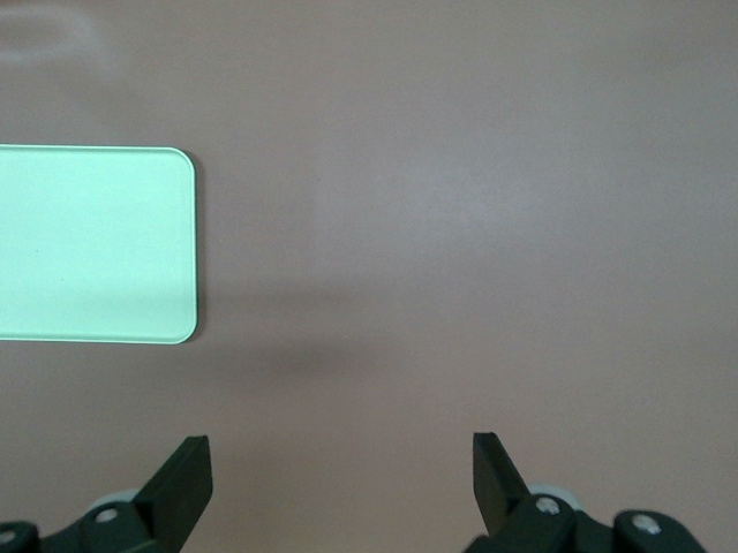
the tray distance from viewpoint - 60.5 centimeters
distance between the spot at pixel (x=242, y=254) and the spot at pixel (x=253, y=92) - 21.3 centimeters
